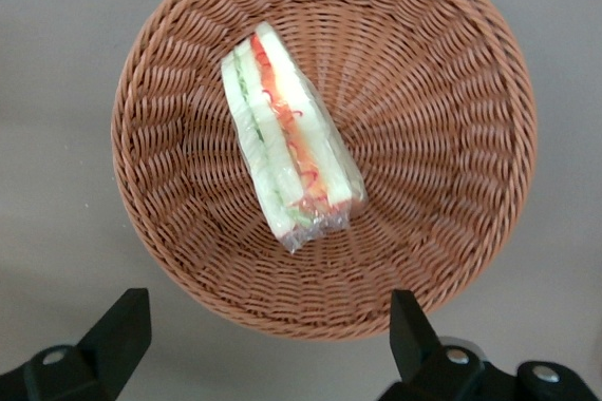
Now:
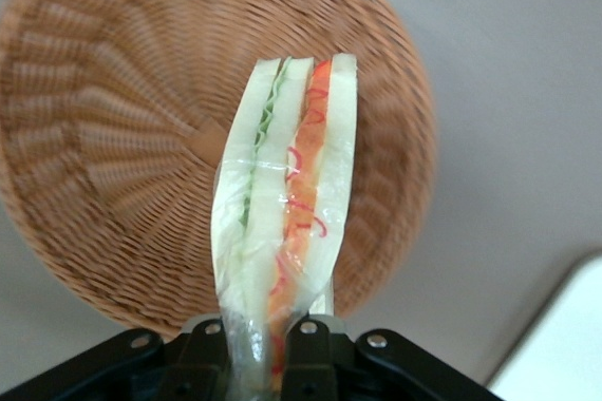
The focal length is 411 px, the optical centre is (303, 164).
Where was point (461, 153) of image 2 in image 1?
[539, 83]
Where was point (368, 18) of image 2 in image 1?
out of view
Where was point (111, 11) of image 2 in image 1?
[198, 59]
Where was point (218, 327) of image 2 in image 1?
on the gripper
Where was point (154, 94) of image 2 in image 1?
hidden
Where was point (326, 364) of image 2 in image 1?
on the gripper
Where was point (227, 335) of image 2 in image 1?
on the gripper
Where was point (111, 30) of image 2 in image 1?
[200, 77]
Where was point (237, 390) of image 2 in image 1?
moved
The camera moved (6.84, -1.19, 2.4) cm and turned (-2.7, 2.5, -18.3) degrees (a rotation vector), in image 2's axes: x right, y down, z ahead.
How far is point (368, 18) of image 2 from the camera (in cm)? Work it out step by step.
Same point in image 1: out of view, so can't triangulate
Estimated depth ≈ 22.4 cm
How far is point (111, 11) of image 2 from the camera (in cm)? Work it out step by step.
Same point in image 1: (198, 59)
Lens distortion: small
Without the rotation = (198, 59) rotated by (2.7, -2.5, 18.3) degrees = (220, 6)
Disparity in x = 220 − 111 = 109 px
Pixels from centre = 220 − 303 = -83 px
Depth = (focal length × move right − pixels from centre × move ahead) / disparity = (411 × 6.84 − (-83) × 2.4) / 109 = (2811.24 − (-199.2)) / 109 = 3010.44 / 109 = 27.6 cm
